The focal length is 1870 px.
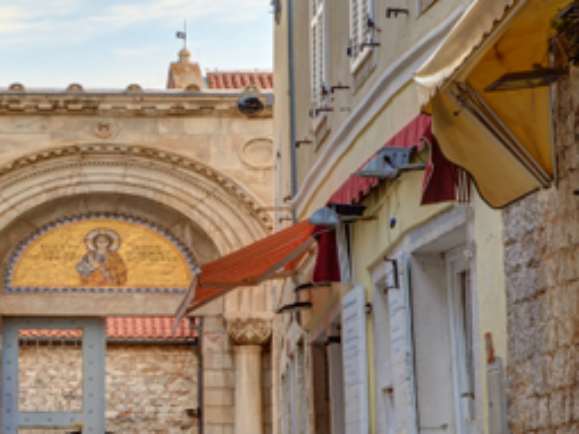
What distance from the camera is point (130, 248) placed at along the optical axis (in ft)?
89.3

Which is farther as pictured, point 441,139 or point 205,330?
point 205,330

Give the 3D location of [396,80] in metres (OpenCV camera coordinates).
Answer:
(0.72, -0.93, 12.94)

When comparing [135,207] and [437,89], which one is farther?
[135,207]

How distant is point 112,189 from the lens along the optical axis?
26.7 meters

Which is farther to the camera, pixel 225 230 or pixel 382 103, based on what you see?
pixel 225 230

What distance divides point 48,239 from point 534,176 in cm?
1810

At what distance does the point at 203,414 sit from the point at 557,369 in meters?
17.2

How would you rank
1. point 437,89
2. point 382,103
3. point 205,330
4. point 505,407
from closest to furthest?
point 437,89 → point 505,407 → point 382,103 → point 205,330

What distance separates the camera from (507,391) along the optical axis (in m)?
10.6

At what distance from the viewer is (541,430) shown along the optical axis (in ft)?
32.6

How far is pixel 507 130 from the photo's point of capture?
953 cm

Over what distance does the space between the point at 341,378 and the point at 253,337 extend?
9.59 meters

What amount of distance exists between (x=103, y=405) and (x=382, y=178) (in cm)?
1428

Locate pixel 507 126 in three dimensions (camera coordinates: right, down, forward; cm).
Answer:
(109, -45, 953)

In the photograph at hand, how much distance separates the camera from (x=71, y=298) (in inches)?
1059

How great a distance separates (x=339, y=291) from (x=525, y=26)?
26.9 feet

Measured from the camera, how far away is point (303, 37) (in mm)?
18573

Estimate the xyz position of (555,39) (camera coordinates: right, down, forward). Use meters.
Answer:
(1.31, -0.88, 9.44)

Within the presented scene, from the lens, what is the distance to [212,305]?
2646 cm

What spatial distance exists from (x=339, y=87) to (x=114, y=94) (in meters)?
11.6

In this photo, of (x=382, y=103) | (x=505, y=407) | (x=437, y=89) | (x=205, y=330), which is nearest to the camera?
(x=437, y=89)

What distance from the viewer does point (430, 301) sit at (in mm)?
12725
